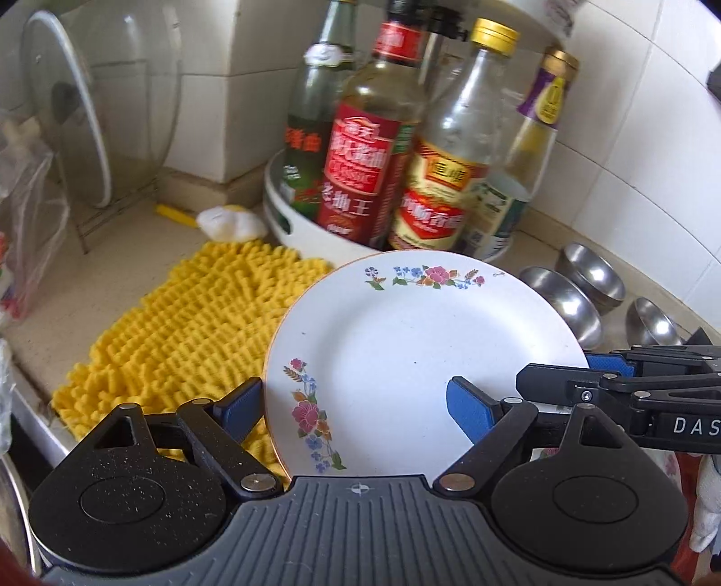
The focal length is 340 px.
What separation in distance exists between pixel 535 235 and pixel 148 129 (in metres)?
0.580

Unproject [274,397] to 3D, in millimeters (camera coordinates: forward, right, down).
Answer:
(142, -39, 41)

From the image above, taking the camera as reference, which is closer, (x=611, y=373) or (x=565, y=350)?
(x=611, y=373)

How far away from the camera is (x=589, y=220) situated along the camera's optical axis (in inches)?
18.25

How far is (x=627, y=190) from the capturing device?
39.8 centimetres

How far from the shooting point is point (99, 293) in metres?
0.252

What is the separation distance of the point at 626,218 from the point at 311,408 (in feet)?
1.924

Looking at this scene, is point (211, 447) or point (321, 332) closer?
point (211, 447)

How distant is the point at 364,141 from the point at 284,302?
0.142 m

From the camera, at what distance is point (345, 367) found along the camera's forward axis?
0.165m

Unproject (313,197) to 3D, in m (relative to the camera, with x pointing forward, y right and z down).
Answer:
(0.307, -0.046, -0.103)

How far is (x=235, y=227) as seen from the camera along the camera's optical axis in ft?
0.967

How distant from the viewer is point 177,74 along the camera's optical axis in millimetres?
250

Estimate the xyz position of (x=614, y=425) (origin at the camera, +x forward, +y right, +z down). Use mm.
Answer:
(72, 73, 35)

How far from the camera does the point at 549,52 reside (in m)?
0.194

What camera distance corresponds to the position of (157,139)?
29.2 centimetres

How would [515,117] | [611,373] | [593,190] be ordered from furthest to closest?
[593,190] > [515,117] > [611,373]

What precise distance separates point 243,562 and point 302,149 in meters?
0.301

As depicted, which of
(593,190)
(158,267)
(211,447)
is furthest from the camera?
(593,190)

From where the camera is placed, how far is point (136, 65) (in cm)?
19.7

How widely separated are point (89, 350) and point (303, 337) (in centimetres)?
20.8

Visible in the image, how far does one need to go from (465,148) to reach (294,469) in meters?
0.230

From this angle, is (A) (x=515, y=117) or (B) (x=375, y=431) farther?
(A) (x=515, y=117)
